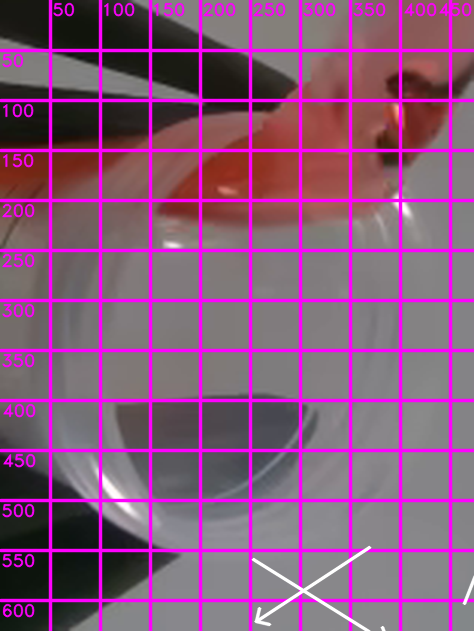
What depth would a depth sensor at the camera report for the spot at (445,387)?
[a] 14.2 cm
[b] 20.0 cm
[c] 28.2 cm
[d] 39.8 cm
[c]
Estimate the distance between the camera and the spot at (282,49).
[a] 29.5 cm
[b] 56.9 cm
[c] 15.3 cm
[a]
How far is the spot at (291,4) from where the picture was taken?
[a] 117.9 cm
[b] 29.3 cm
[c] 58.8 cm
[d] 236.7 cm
[b]
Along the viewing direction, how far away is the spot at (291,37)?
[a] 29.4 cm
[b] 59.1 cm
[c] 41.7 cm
[a]
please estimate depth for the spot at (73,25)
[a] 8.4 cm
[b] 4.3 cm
[a]
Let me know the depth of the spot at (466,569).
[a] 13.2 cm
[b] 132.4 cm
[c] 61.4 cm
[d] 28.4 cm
[d]
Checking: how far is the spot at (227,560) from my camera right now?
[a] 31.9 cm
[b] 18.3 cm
[a]
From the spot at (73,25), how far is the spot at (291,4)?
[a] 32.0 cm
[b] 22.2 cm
[b]
